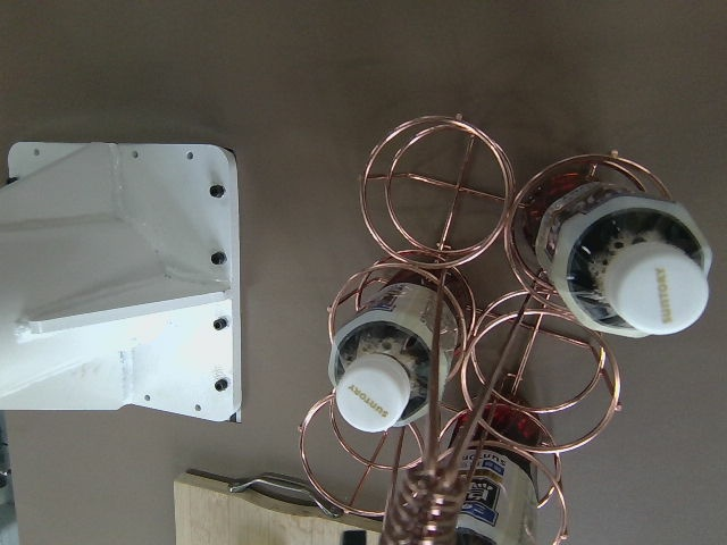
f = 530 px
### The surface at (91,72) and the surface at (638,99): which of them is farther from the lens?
surface at (91,72)

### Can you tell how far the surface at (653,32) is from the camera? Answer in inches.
14

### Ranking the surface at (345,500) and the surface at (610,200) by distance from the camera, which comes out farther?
surface at (345,500)

